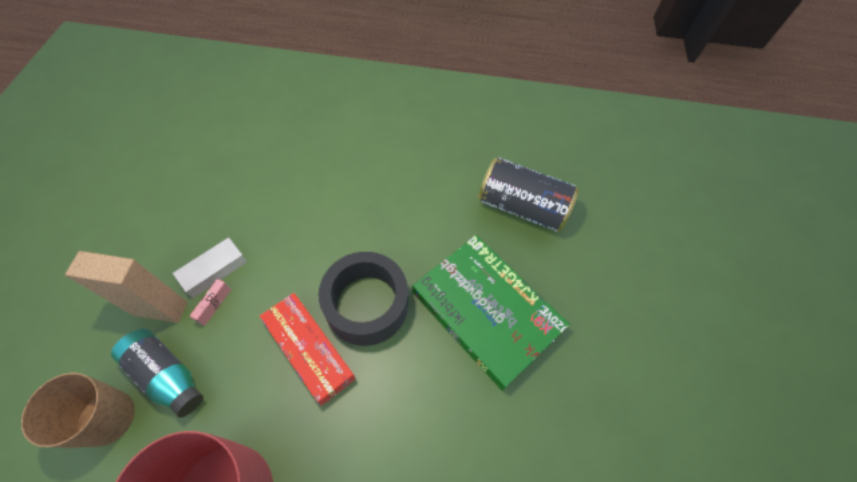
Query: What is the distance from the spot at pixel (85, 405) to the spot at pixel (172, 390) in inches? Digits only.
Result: 4.5
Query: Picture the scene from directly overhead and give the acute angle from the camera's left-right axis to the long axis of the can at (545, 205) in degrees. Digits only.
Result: 24
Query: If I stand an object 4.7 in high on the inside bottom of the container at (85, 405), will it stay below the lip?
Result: No
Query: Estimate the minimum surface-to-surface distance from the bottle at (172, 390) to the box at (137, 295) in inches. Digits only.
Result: 0.7
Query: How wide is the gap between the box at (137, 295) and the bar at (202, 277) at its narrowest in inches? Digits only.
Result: 0.3
